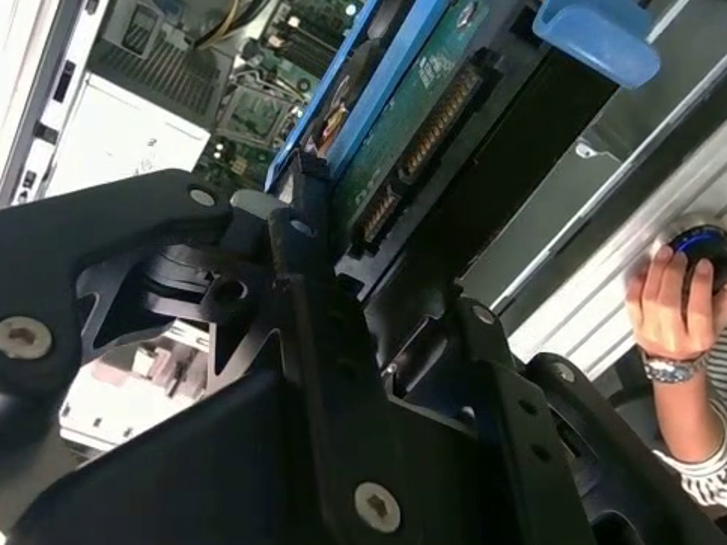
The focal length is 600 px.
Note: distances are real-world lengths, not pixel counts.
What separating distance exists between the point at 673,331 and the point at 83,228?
64.5cm

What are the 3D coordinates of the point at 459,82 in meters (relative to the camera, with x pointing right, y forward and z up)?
(0.018, 0.113, 0.036)

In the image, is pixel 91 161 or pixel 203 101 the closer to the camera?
pixel 91 161

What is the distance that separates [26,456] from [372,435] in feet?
0.13

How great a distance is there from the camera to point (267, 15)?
17.90 inches

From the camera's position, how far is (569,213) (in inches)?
16.30

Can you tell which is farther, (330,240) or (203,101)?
(203,101)

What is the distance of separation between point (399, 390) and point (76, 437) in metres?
0.75

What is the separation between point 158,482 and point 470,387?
2.46 inches

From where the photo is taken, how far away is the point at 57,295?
0.240ft

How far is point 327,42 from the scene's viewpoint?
17.84 inches

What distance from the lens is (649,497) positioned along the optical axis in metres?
0.10

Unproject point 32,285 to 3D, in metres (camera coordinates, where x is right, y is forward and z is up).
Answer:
(-0.042, 0.072, -0.002)

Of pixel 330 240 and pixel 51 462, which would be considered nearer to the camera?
pixel 51 462

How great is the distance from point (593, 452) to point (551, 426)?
0.02m

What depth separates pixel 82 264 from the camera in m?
0.08

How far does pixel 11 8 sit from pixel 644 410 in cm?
87.2

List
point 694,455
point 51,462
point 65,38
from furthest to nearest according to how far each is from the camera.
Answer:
1. point 694,455
2. point 65,38
3. point 51,462

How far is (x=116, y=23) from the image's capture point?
314mm

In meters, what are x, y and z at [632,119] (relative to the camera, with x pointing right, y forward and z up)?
(0.184, 0.417, 0.105)

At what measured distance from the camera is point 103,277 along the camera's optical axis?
0.09 meters

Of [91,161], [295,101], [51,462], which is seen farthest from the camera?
[295,101]

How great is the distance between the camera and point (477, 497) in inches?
3.27
